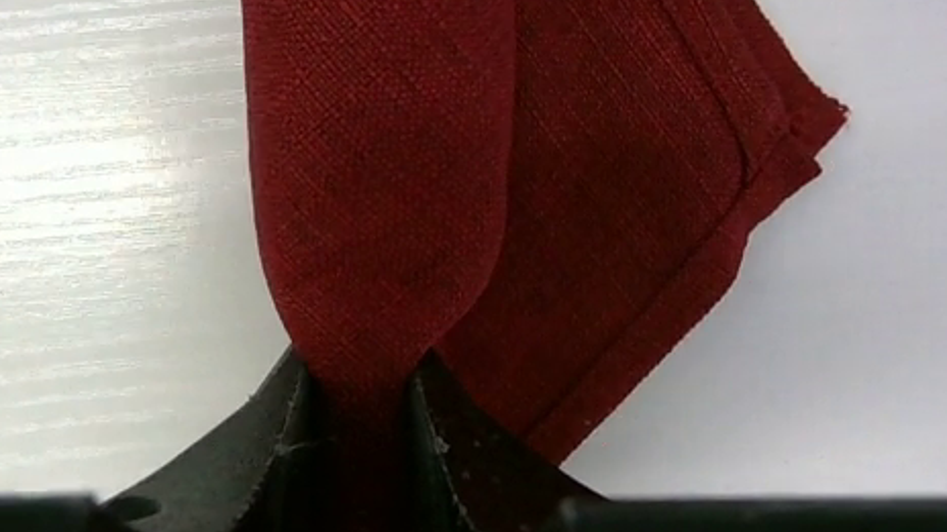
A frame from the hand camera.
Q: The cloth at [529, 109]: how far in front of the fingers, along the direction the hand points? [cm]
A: Something like 3.5 centimetres.
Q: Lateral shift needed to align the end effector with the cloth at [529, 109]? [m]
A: 0.032 metres right, approximately.
